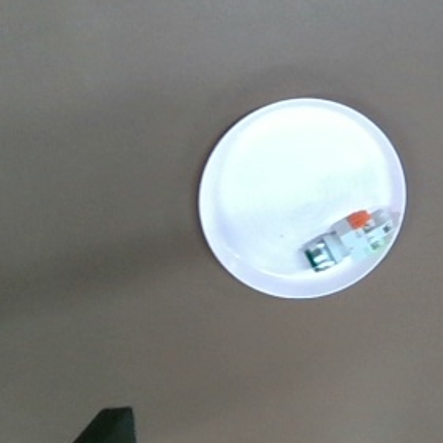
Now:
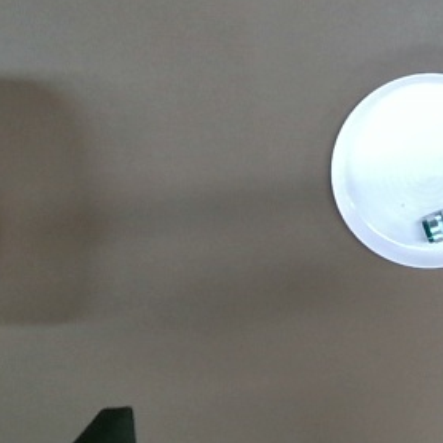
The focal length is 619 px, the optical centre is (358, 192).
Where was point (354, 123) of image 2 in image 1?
[218, 159]
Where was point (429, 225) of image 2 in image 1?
[313, 254]
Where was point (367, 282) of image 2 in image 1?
[255, 320]
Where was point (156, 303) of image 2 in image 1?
[18, 388]
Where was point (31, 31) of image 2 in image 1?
out of view
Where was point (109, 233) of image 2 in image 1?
out of view
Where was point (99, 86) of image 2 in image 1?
out of view
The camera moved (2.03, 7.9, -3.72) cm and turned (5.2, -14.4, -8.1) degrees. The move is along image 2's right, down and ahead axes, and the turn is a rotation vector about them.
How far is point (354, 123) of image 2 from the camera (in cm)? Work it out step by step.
In image 1: (218, 159)
Lens distortion: small
Without the rotation = (218, 159) rotated by (-5.2, 14.4, 8.1) degrees = (378, 207)
Disparity in y = 207 - 123 = 84 px
Pixels from centre = 207 - 192 = 15 px
Depth = (focal length * move down - pixels from centre * move ahead) / disparity = (619 * 7.9 - 15 * (-3.72)) / 84 = (4890.1 - (-55.8)) / 84 = 4945.9 / 84 = 58.9 cm
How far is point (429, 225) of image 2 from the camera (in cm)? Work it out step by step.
In image 1: (313, 254)
Lens distortion: small
Without the rotation = (313, 254) rotated by (-5.2, 14.4, 8.1) degrees = (457, 317)
Disparity in y = 317 - 225 = 92 px
Pixels from centre = 317 - 192 = 125 px
Depth = (focal length * move down - pixels from centre * move ahead) / disparity = (619 * 7.9 - 125 * (-3.72)) / 92 = (4890.1 - (-465)) / 92 = 5355.1 / 92 = 58.2 cm
